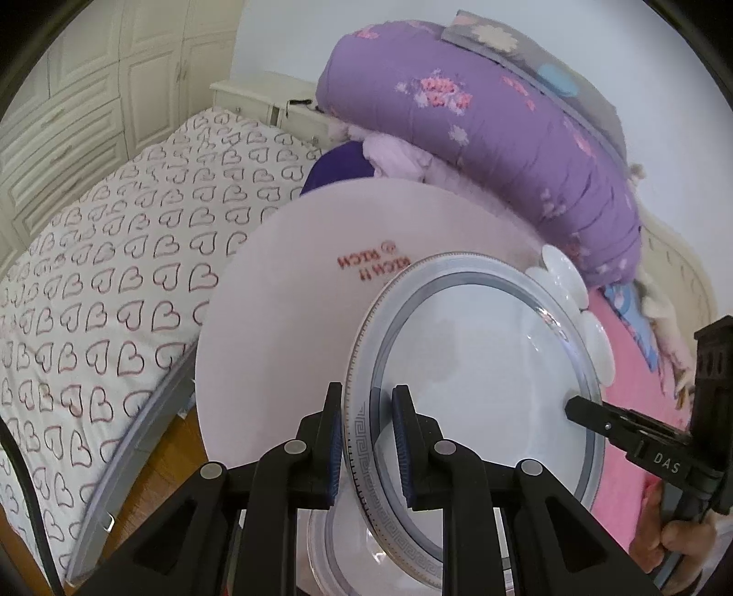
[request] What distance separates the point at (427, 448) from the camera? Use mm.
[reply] 84
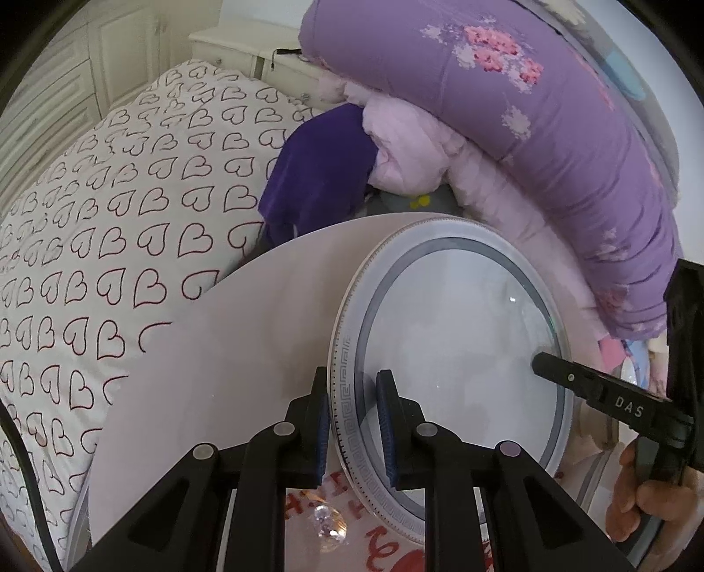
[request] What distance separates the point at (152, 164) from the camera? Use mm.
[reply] 582
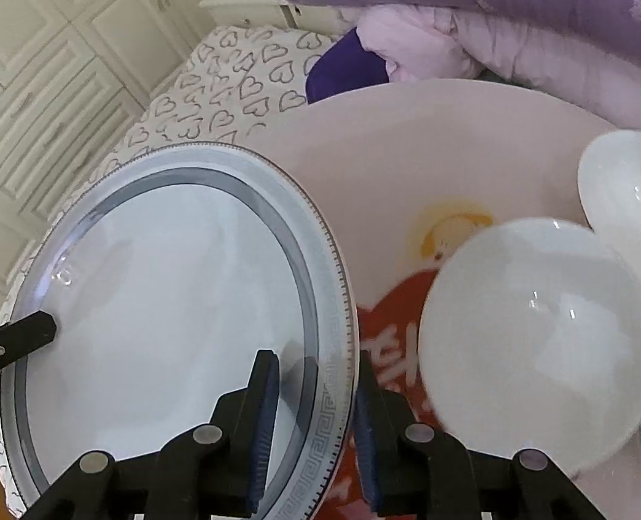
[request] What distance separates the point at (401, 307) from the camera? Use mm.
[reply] 245
